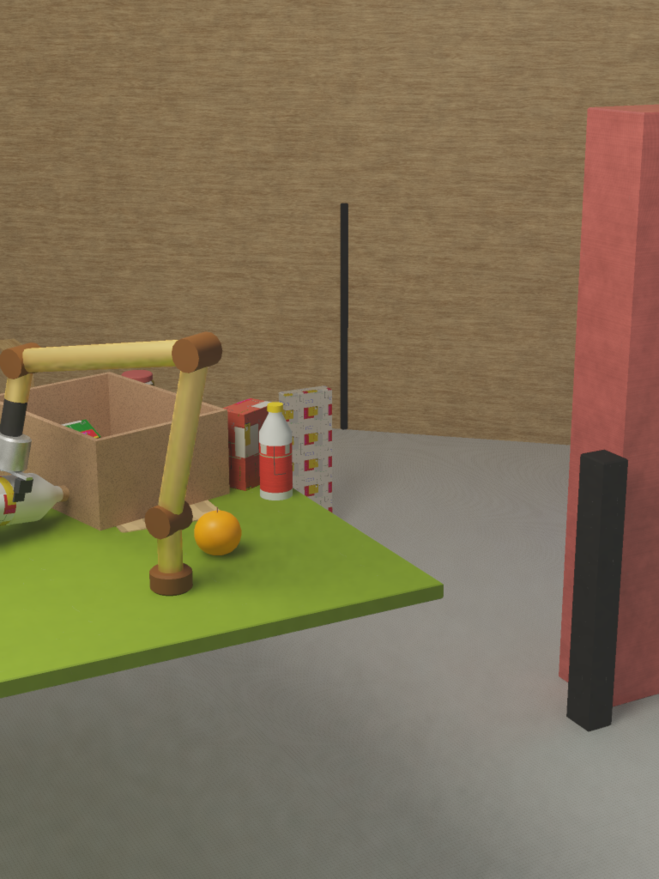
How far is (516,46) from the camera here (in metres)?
5.526

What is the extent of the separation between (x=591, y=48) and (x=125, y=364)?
12.258 feet

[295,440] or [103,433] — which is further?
[295,440]

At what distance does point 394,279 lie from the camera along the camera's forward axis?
19.396ft

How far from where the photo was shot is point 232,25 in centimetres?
577.2

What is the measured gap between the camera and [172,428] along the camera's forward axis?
7.254 feet

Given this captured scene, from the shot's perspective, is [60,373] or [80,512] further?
[60,373]

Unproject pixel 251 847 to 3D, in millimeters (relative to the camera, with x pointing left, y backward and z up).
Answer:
(171, -3111, -896)

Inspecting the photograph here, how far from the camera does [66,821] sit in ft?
10.531

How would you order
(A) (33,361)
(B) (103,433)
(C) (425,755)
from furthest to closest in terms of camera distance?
(C) (425,755) → (B) (103,433) → (A) (33,361)

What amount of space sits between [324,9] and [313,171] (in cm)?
64.4

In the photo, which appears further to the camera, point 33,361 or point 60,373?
point 60,373

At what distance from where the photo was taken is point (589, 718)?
358.7 cm

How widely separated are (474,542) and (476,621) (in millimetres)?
653

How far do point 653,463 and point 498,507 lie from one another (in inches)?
65.18

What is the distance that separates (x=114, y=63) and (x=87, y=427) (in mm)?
3445

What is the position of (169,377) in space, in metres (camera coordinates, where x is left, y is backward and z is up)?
(0.710, -6.289, 0.276)

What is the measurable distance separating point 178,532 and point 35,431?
52.9cm

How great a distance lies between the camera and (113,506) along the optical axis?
2.584 m

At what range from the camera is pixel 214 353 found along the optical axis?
2.162 metres

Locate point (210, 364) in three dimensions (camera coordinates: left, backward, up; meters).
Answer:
(0.182, -2.173, 0.115)

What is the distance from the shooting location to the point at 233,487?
2.804 m

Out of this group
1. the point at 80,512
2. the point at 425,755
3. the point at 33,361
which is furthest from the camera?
the point at 425,755
